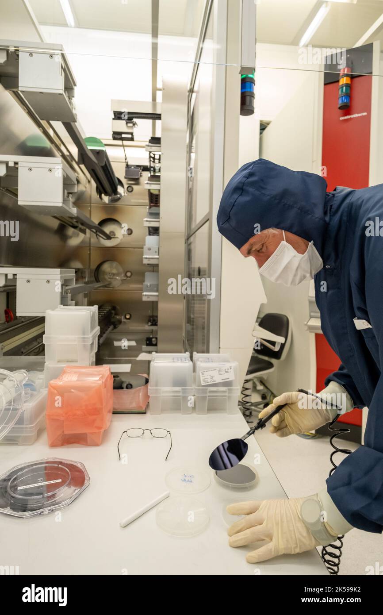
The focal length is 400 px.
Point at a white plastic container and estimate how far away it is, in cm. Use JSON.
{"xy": [171, 384], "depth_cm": 124.9}
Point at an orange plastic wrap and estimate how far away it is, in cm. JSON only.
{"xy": [79, 405], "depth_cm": 102.1}
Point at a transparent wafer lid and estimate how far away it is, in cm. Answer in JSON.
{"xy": [182, 516], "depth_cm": 78.3}
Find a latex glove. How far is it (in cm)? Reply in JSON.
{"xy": [271, 529], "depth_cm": 72.7}
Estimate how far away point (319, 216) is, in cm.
91.2
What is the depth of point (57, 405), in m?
1.017
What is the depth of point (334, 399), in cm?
109.4
